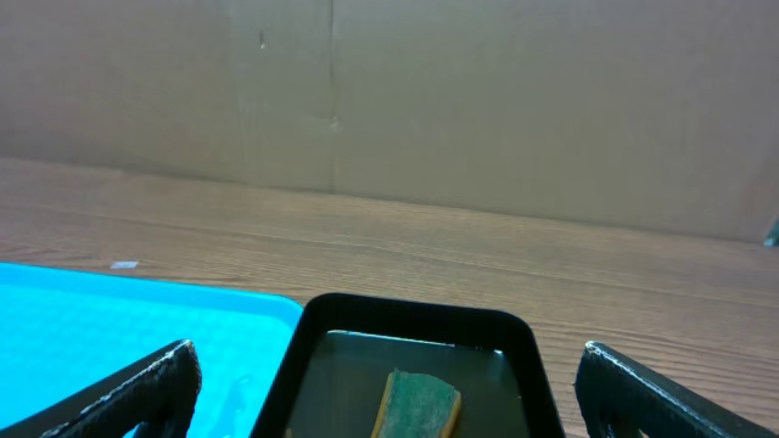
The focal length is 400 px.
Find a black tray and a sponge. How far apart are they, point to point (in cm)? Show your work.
Black tray: pixel (471, 347), depth ≈ 34.8 cm
Sponge: pixel (420, 400), depth ≈ 26.5 cm
Offset across the image ≈ 5.3 cm
Depth offset = 34.8 − 26.5 = 8.3 cm
Straight-line distance = √(offset across the image² + depth offset²) = √(5.3² + 8.3²) = 9.8 cm
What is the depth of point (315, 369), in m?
0.318
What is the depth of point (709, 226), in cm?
58.8
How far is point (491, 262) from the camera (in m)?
0.490
